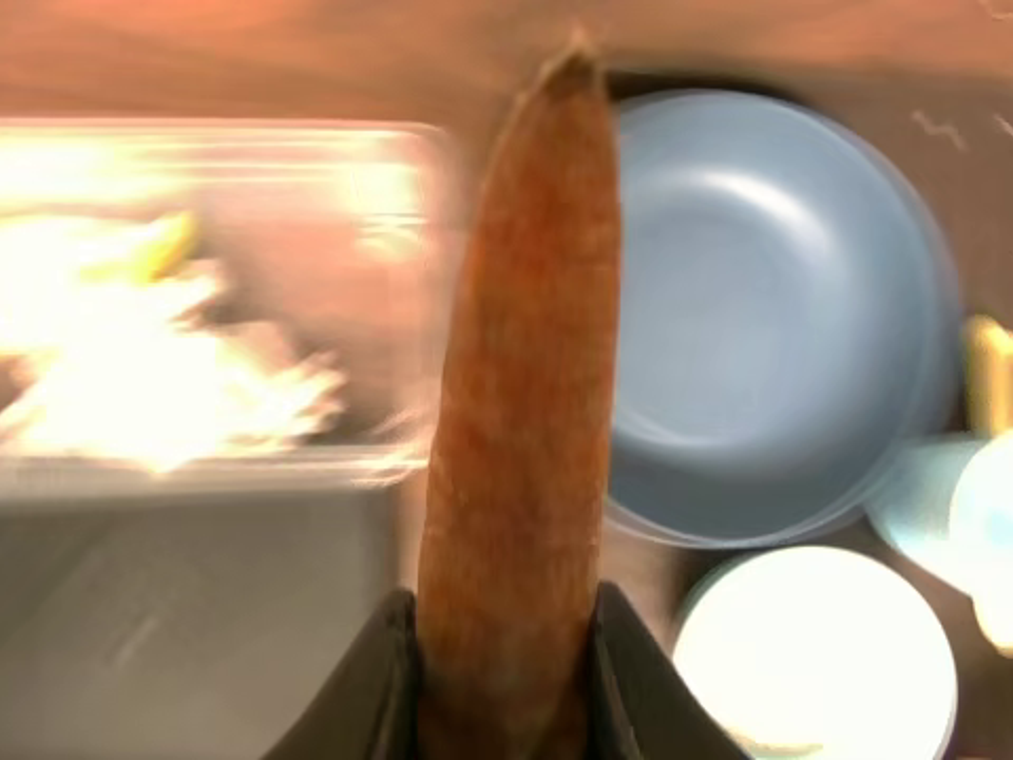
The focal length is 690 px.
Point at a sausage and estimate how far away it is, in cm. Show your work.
Pixel: (524, 412)
Endpoints: (442, 395), (610, 409)
Size in the image = sqrt((610 - 442)**2 + (409 - 395)**2) = 169 px
Real size ~ 2.2 cm
Distance = focal length * real size / size in the image = 690 * 2.2 / 169 = 9.0 cm
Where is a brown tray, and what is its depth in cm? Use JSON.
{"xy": [984, 148], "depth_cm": 36.3}
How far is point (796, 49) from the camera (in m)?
0.367
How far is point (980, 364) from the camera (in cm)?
35.1
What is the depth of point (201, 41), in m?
0.370
